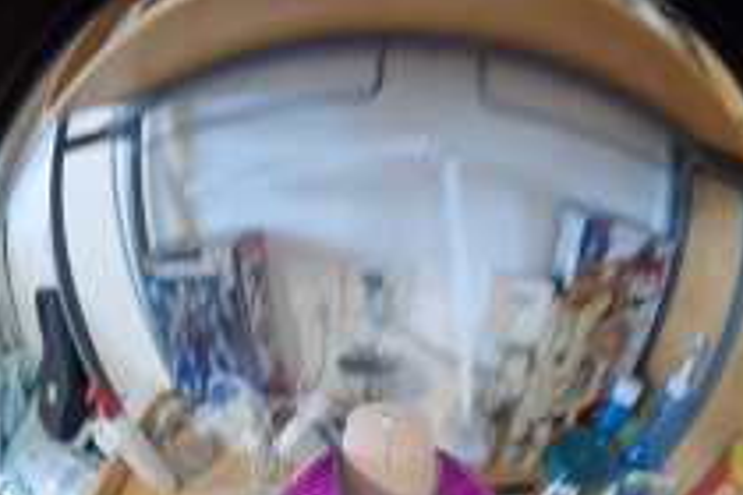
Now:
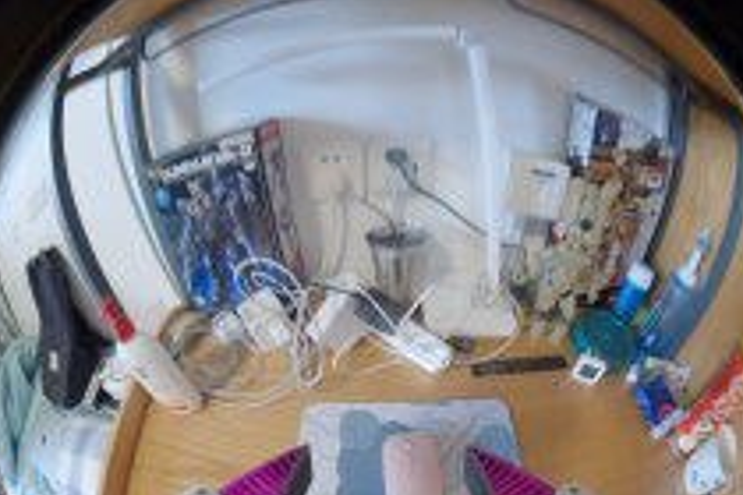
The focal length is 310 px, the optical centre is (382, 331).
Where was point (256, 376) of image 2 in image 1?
[227, 474]
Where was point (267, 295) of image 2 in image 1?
[243, 401]
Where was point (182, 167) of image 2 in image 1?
[170, 267]
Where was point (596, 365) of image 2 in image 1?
[566, 492]
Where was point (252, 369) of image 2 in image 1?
[225, 467]
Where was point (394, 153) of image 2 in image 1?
[370, 276]
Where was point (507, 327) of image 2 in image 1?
[477, 453]
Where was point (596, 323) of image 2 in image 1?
[573, 445]
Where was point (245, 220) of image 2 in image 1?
[226, 330]
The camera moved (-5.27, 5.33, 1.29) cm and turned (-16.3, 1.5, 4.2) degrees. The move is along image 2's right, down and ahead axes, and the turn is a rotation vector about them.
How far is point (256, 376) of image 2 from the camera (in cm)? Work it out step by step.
In image 1: (227, 474)
Lens distortion: too large to triangulate
Depth by eye ≈ 42.0 cm
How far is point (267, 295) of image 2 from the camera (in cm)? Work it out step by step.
In image 1: (243, 401)
Lens distortion: too large to triangulate
Depth by eye ≈ 44.3 cm
